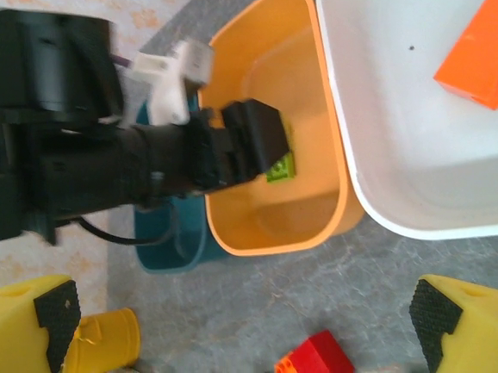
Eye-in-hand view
If this photo were flipped vertically, would the red lego located at column 317, row 356 appear on the right or left side of the gripper?
right
For a person standing where the camera is and facing the same way, which hand, left or right, is farther from the orange lego located at column 476, row 50?
left
Reading the image from its top edge downward, does the red lego located at column 317, row 356 come before the orange lego located at column 476, row 50?
no
If the red lego located at column 317, row 356 were moved to the opposite side of the gripper, would it then be to the right of the gripper from the camera's view?
no
